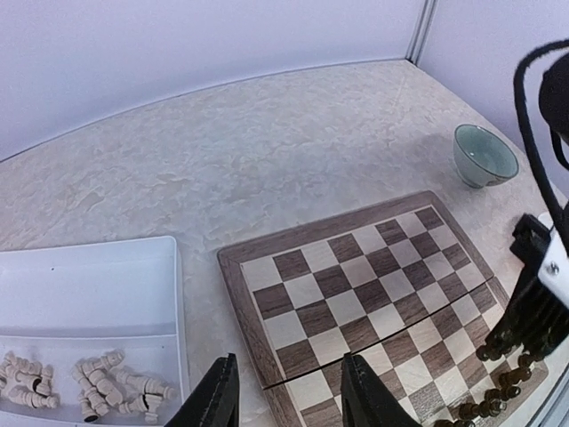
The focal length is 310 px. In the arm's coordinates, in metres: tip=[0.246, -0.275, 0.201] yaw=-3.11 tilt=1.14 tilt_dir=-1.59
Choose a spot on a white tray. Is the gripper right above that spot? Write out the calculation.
White tray: at (76, 302)
Where the gripper would land: (265, 408)
Offset right in the picture ≈ -0.211 m
Offset up in the picture ≈ 0.087 m
Picture right, in the arm's axes = (cos(yaw), sin(yaw)) = (cos(-3.11), sin(-3.11)) = (-1.000, -0.032)
Picture up, in the arm's axes = (-sin(yaw), cos(yaw)) = (0.032, -1.000)
Move = offset right × picture right + offset up × picture up = -0.211 × (-1.000, -0.032) + 0.087 × (0.032, -1.000) = (0.214, -0.080) m
Goal = tip + move = (0.246, -0.275) + (0.214, -0.080) = (0.460, -0.355) m
Distance to move = √(0.214² + (-0.080)²) = 0.228 m
Lined up (within 0.02 m)? 0.228 ≥ 0.02, so no
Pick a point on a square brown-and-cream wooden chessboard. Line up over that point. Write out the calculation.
Square brown-and-cream wooden chessboard: at (386, 282)
Where the gripper would land: (265, 408)
Offset right in the picture ≈ 0.119 m
Offset up in the picture ≈ 0.115 m
Picture right, in the arm's axes = (cos(yaw), sin(yaw)) = (cos(-3.11), sin(-3.11)) = (-1.000, -0.032)
Picture up, in the arm's axes = (-sin(yaw), cos(yaw)) = (0.032, -1.000)
Move = offset right × picture right + offset up × picture up = 0.119 × (-1.000, -0.032) + 0.115 × (0.032, -1.000) = (-0.115, -0.119) m
Goal = tip + move = (0.246, -0.275) + (-0.115, -0.119) = (0.131, -0.394) m
Distance to move = √((-0.115)² + (-0.119)²) = 0.165 m
Lined up already (within 0.02 m)? 0.165 ≥ 0.02, so no
